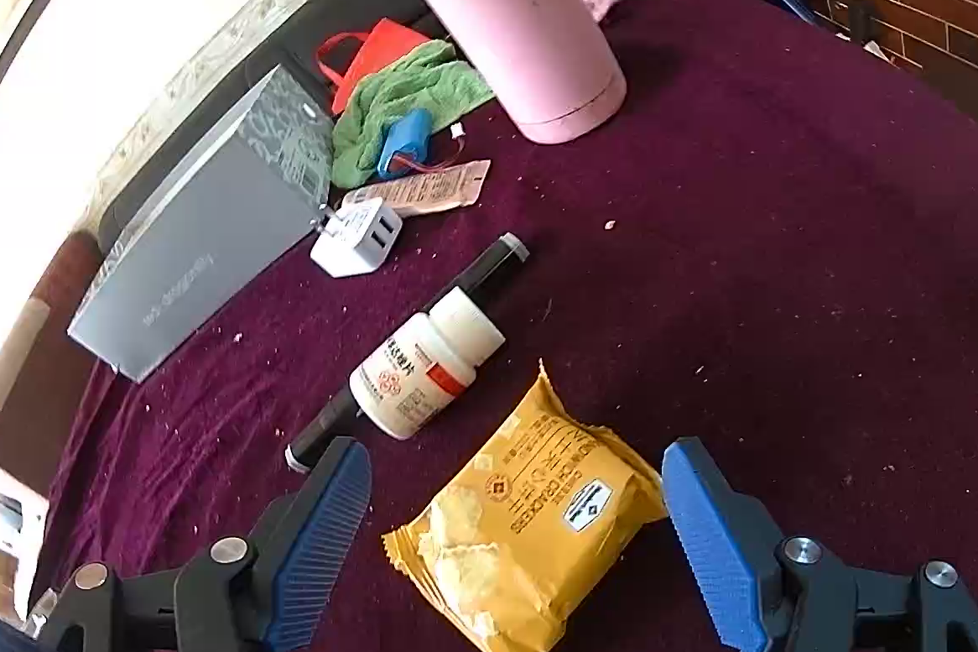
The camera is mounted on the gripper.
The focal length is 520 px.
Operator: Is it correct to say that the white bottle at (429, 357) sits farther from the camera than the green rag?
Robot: No.
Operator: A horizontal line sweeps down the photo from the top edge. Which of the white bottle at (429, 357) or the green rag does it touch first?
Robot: The green rag.
